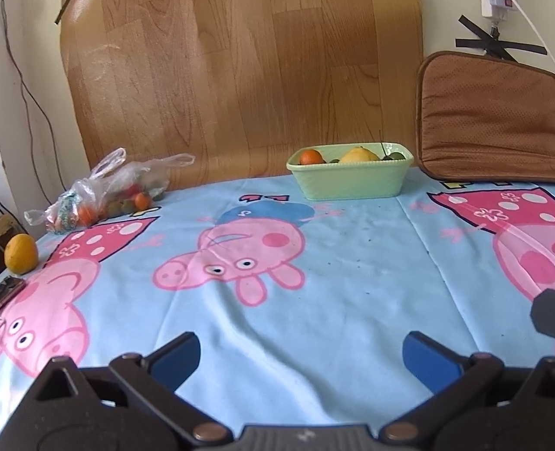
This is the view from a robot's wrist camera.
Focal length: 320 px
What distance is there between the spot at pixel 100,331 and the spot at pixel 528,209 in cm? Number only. 50.6
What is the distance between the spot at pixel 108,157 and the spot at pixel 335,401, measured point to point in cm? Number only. 59.7
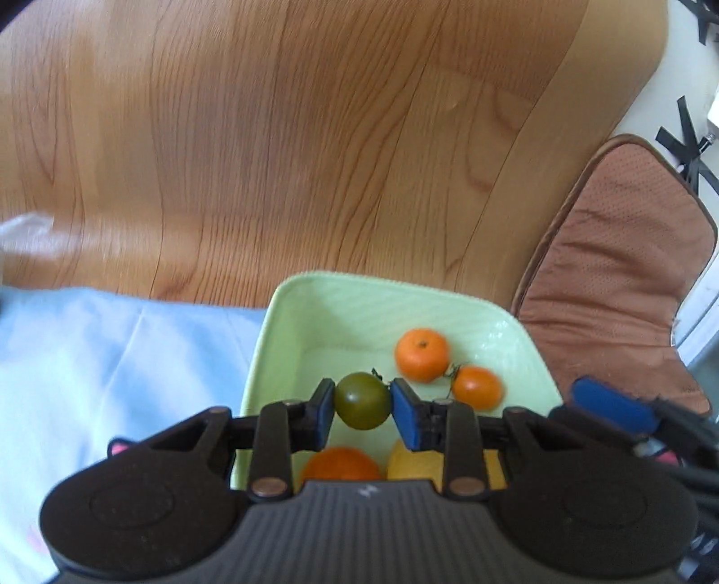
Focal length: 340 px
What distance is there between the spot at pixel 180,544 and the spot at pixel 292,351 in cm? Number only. 16.6
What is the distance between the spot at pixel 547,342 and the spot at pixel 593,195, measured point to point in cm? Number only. 14.8
